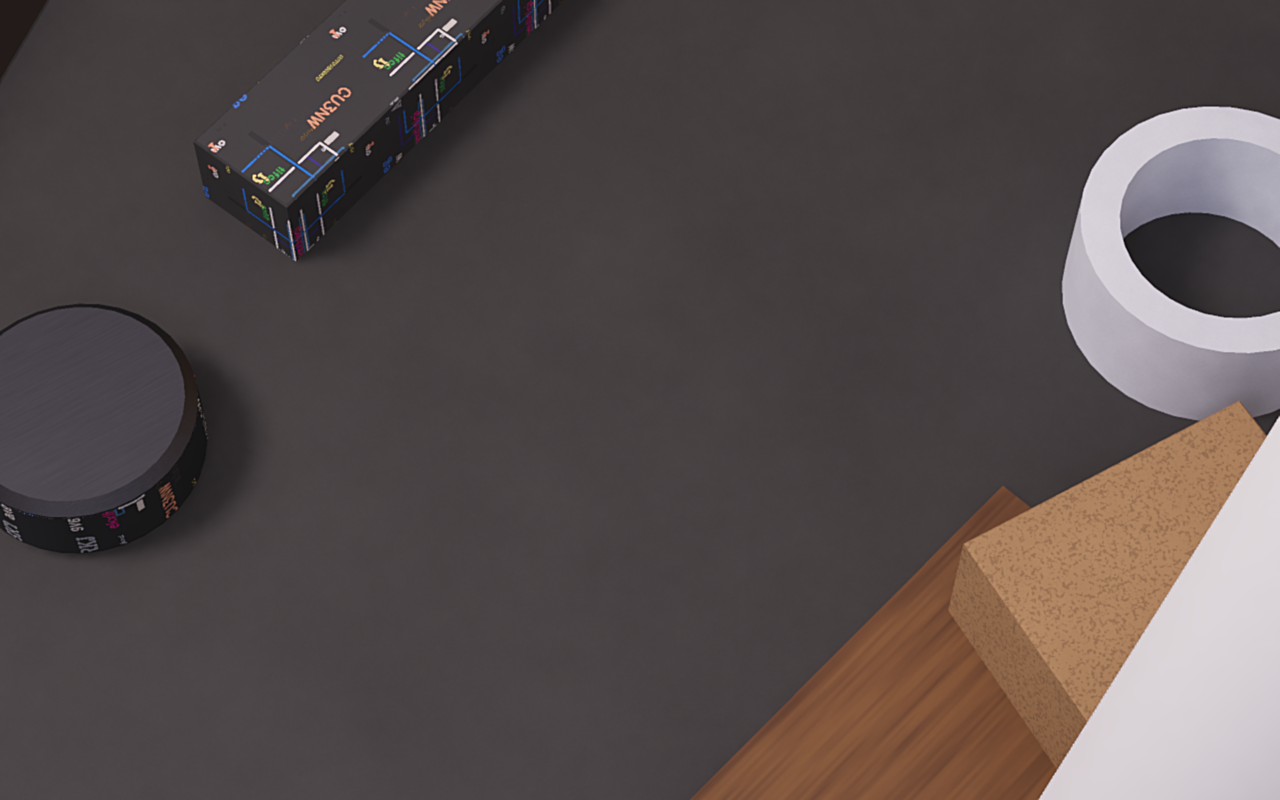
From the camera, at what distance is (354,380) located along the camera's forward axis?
1.042 meters

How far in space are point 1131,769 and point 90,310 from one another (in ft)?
1.819

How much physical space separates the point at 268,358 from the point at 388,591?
105 millimetres

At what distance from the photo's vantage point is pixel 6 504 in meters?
0.980

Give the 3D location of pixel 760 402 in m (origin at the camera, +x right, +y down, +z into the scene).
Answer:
(0.043, 0.001, 1.038)

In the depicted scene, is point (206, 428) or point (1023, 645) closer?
point (1023, 645)

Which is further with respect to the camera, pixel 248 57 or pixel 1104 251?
pixel 248 57

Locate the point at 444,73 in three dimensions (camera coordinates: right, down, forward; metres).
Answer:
(-0.073, -0.121, 1.077)

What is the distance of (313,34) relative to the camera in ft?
3.518

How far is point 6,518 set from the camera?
0.992 metres

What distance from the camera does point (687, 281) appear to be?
106.4 cm

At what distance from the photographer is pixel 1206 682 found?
0.496m

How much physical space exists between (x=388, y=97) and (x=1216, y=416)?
32.0 cm

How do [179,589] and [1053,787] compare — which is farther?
[179,589]

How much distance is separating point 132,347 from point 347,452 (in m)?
0.084

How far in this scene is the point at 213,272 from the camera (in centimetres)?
106.4

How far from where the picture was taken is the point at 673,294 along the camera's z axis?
41.76 inches

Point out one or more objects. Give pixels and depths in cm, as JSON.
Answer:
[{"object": "can", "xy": [94, 428], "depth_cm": 99.1}]
